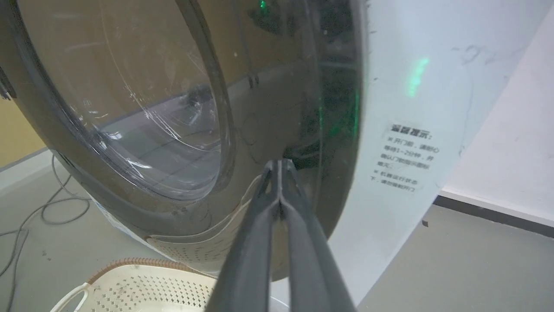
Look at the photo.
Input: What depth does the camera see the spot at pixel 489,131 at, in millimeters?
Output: 545
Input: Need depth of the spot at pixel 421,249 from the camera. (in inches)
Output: 23.6
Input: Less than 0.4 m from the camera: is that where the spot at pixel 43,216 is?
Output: No
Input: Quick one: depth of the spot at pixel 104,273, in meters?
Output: 0.372
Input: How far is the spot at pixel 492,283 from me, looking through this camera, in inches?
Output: 20.6
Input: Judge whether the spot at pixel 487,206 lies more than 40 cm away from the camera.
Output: Yes
